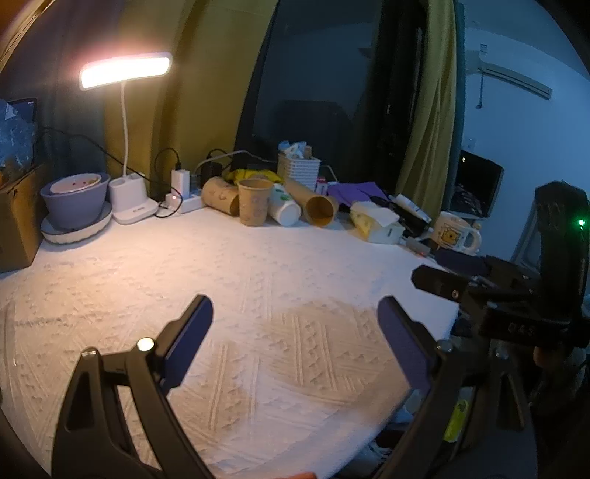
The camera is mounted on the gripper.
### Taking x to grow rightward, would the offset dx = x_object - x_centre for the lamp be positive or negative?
negative

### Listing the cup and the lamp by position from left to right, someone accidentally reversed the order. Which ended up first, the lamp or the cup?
the cup

